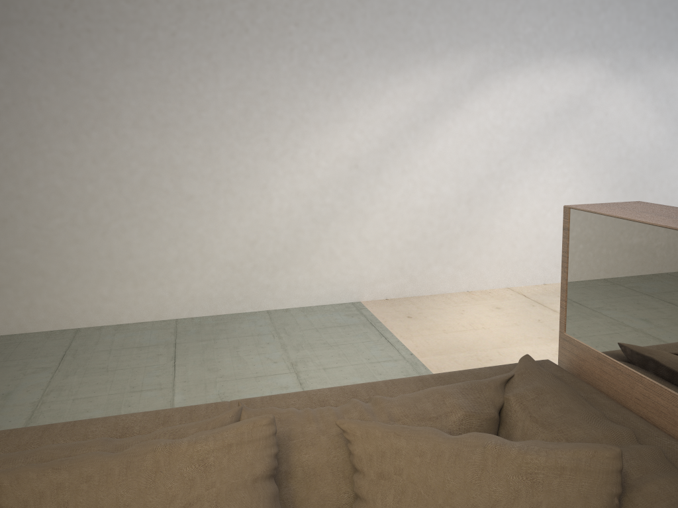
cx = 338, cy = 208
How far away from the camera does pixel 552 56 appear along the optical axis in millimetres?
4215

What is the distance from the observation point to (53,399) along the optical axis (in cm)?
267

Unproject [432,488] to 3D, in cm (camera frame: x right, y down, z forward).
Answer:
(15, 44, 93)

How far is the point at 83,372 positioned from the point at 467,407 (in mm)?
2418

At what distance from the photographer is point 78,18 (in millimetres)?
3415

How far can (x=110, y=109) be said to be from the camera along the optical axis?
3.52 m

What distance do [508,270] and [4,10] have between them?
12.1 ft

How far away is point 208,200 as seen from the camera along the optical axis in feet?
12.3

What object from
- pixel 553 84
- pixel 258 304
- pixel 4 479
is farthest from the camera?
pixel 553 84

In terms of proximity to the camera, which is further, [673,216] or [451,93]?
[451,93]

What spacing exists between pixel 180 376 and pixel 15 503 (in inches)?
81.8

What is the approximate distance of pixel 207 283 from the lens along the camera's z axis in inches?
150

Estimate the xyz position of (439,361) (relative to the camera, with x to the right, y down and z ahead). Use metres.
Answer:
(0.52, 0.79, 3.02)

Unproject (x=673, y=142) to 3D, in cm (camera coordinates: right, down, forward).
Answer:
(261, -51, 457)

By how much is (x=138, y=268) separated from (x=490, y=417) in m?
2.96

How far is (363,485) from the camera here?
978 millimetres

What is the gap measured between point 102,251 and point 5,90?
3.54 feet

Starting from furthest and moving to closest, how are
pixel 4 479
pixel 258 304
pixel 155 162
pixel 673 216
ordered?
pixel 258 304
pixel 155 162
pixel 673 216
pixel 4 479

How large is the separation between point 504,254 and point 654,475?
3.47 metres

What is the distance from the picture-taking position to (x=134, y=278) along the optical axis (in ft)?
12.1

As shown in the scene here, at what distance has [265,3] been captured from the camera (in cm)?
367

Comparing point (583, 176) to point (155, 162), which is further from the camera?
point (583, 176)

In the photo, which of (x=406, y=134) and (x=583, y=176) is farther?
(x=583, y=176)
